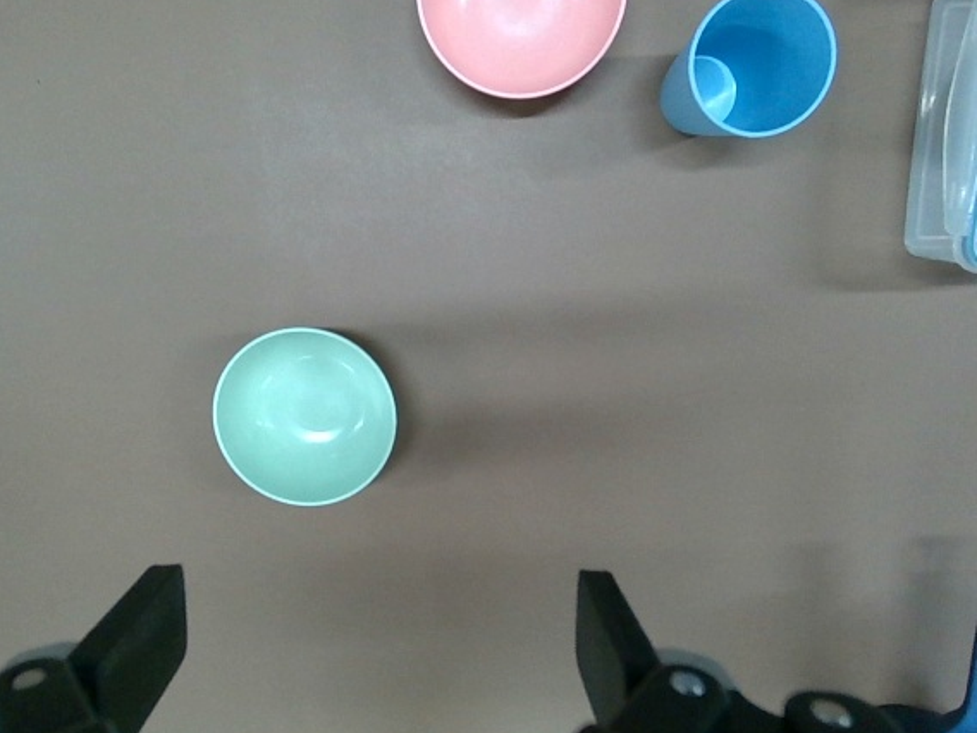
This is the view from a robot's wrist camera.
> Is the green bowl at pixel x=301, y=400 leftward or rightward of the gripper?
Left.
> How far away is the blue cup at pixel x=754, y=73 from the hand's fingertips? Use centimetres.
Approximately 43.8 centimetres.
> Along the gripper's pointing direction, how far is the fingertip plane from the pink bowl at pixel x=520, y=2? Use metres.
Approximately 0.331 metres.
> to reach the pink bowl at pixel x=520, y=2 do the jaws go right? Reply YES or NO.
YES.
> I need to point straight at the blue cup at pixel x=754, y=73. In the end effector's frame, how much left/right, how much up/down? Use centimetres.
Right by 23.3 centimetres and up by 20.7 centimetres.
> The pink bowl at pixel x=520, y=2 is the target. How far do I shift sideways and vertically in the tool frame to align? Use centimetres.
Right by 7.6 centimetres and up by 26.0 centimetres.
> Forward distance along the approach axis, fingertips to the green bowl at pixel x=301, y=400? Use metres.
Approximately 0.368 metres.
